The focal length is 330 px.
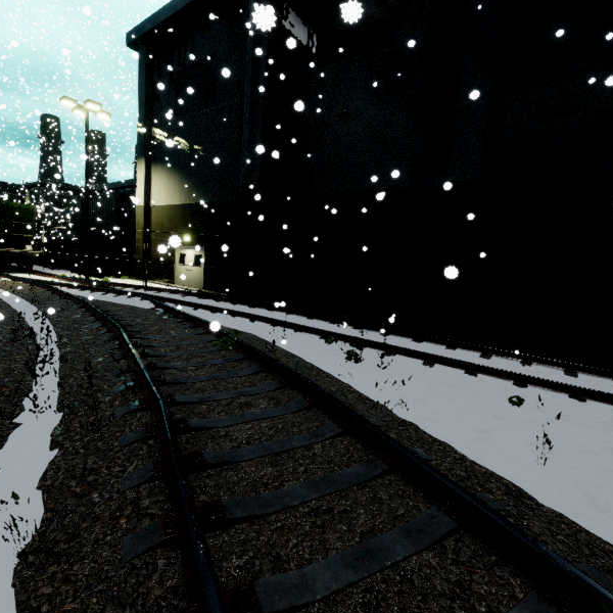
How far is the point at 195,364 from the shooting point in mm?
6054

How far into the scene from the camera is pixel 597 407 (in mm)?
5622

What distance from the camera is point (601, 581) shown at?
2.30 m

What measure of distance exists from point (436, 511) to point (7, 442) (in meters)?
4.34

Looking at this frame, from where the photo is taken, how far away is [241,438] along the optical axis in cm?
375

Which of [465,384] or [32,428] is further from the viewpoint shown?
[465,384]

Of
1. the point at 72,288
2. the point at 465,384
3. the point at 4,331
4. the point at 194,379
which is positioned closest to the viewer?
the point at 194,379

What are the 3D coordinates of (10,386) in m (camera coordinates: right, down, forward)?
(-4.31, 1.17, 4.70)

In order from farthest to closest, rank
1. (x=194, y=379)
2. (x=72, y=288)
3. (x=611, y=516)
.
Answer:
(x=72, y=288), (x=194, y=379), (x=611, y=516)

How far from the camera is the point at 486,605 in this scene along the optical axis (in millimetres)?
2122

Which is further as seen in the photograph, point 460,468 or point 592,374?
point 592,374

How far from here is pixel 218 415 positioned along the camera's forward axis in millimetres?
4249

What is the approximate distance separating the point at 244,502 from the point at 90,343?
19.3ft

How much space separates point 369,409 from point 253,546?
2.84m

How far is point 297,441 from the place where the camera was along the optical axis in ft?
12.3

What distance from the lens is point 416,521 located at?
8.88ft

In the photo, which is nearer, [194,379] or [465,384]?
[194,379]

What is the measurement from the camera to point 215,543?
2368mm

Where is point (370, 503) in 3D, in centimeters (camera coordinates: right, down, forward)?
(56, 173, 292)

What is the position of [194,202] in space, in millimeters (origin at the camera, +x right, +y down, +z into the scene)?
(-6578, -6096, 18986)

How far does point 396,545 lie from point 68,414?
4046 millimetres

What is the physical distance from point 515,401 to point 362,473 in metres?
3.84

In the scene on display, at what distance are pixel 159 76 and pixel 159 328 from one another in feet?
64.9
